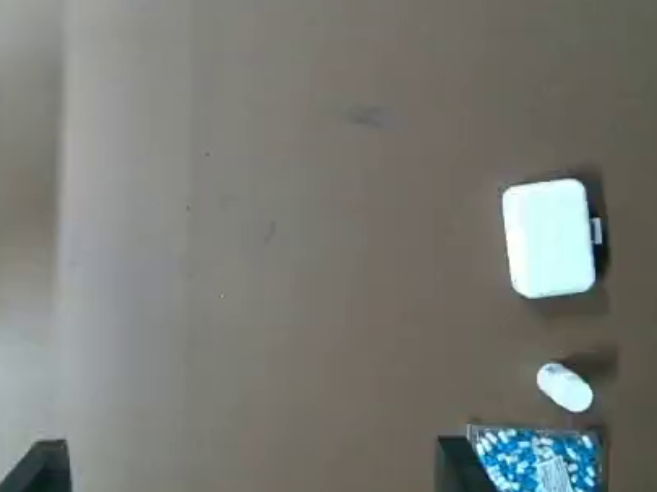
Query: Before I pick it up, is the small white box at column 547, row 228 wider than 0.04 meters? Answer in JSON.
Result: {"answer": true}
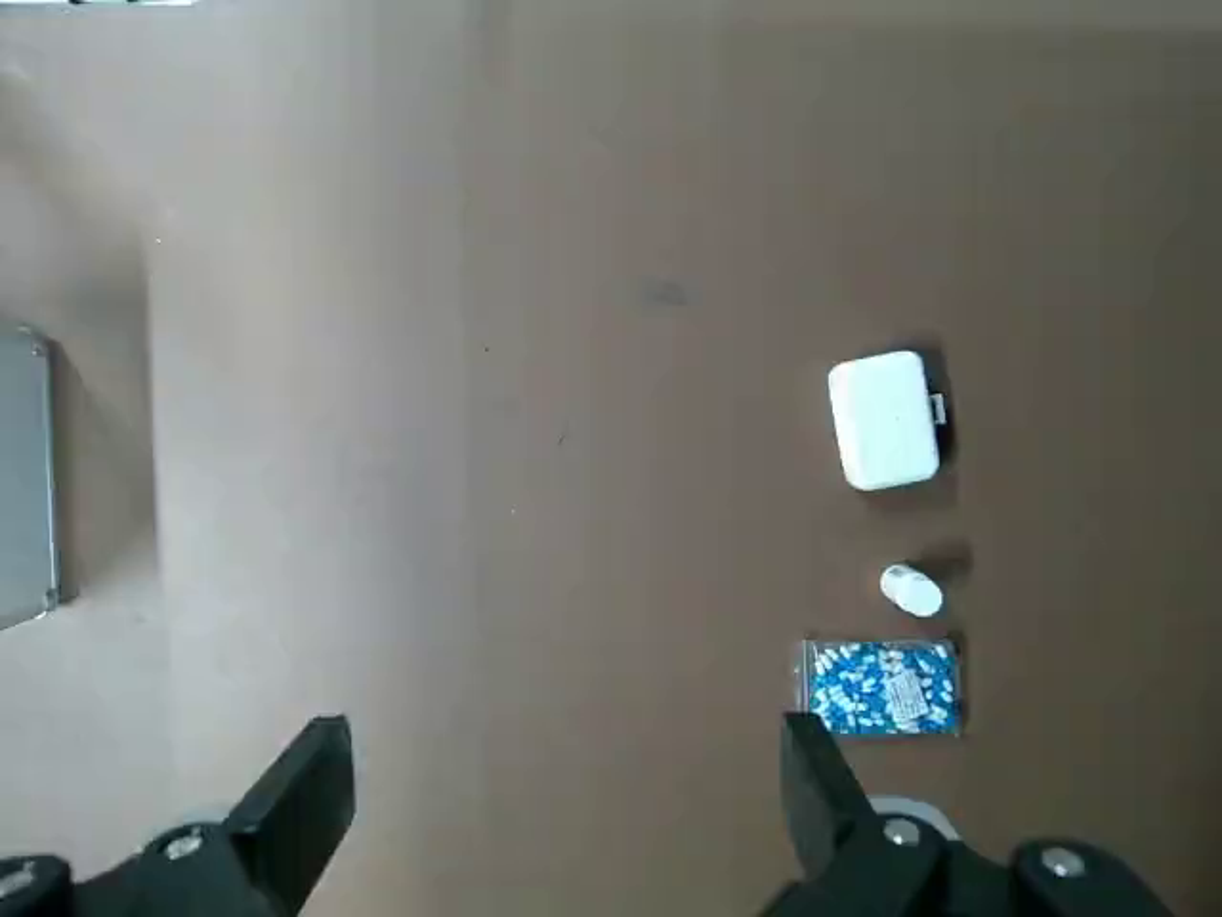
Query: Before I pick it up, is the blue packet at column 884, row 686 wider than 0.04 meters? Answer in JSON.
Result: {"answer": true}
